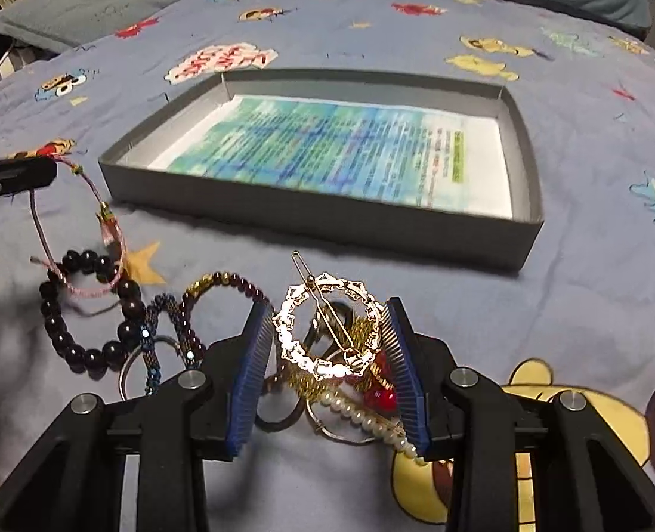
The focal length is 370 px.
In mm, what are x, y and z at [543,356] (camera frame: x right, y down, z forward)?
(102, 46, 149)

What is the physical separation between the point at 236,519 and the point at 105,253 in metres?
0.183

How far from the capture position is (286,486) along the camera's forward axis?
0.138 meters

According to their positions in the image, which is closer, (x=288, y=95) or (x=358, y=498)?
(x=358, y=498)

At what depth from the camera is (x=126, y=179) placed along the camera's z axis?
0.736ft

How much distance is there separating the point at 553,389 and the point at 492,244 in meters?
0.080

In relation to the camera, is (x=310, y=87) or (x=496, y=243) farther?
(x=310, y=87)

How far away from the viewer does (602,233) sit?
7.76 inches

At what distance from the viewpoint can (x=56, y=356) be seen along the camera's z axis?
6.92 inches

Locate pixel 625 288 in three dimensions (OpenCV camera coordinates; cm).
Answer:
(17.8, 2.0, 16.6)

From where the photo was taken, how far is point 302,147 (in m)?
0.281

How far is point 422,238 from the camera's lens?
184 mm

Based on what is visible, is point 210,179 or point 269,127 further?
point 269,127

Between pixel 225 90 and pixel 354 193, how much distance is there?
22.3 centimetres

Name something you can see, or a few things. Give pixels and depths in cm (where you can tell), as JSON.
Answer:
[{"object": "pink braided bracelet", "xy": [79, 212]}, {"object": "round gold hair clip", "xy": [329, 331]}, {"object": "grey tray", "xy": [329, 218], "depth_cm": 19.3}, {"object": "dark purple bead bracelet", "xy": [216, 290]}, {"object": "blue cartoon-print cover", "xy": [627, 248], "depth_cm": 18.8}, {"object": "black bead bracelet", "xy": [85, 314]}]

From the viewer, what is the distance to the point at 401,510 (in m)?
0.127

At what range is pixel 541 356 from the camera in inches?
5.89

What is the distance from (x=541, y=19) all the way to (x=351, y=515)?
99.1 centimetres
